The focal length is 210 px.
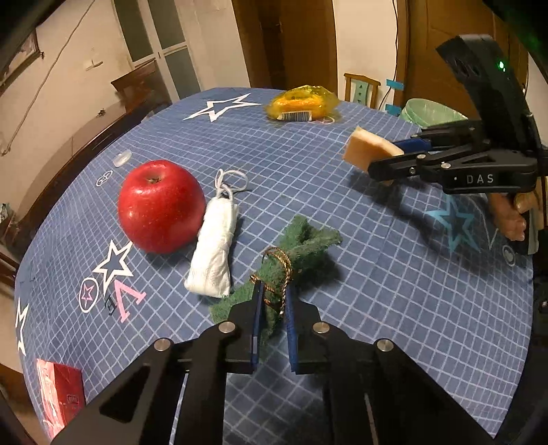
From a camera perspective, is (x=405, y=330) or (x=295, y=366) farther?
(x=405, y=330)

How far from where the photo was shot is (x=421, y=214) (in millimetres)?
152

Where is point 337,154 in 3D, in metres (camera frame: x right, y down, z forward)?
(0.069, -0.087, 0.211)

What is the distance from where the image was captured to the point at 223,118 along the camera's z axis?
30.7 centimetres

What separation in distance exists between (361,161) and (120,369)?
10.52 inches

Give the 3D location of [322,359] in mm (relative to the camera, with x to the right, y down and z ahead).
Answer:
(17, 44, 62)

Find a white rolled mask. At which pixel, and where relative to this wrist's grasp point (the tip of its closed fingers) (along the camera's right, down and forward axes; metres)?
(214, 253), offset (-0.039, -0.022, 0.003)

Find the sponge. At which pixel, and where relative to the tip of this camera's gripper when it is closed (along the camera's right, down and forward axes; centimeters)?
(366,150), offset (7.8, -10.5, 2.5)

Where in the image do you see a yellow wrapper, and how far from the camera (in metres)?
(301, 102), 0.258 metres

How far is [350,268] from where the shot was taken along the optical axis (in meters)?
0.134

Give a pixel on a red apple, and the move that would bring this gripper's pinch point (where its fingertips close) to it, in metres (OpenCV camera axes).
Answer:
[160,205], offset (-0.078, -0.054, -0.002)

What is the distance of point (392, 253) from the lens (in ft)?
0.444

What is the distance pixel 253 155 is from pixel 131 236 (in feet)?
0.507

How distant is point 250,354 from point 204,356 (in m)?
0.016

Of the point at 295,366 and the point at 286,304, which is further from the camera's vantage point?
the point at 286,304

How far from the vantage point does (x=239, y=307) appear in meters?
0.093

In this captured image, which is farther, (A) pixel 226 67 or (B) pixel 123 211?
(A) pixel 226 67

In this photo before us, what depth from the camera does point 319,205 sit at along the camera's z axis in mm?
169

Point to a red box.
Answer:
(59, 390)

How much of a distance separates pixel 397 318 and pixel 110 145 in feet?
1.859

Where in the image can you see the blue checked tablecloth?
(393, 291)

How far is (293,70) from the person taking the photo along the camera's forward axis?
5.400ft

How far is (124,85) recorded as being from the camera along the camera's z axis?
3.382 ft
